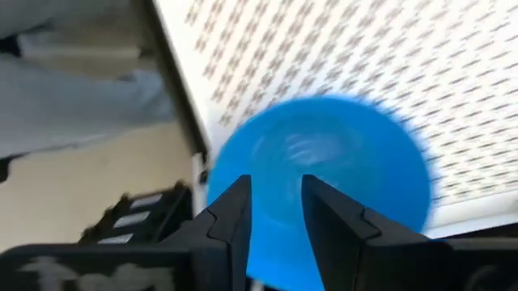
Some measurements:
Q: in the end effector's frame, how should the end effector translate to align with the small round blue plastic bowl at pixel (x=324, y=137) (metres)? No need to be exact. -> Move 0.03 m right and 0.00 m up to align with the small round blue plastic bowl at pixel (x=324, y=137).
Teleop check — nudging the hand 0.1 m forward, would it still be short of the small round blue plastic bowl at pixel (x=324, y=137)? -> No.
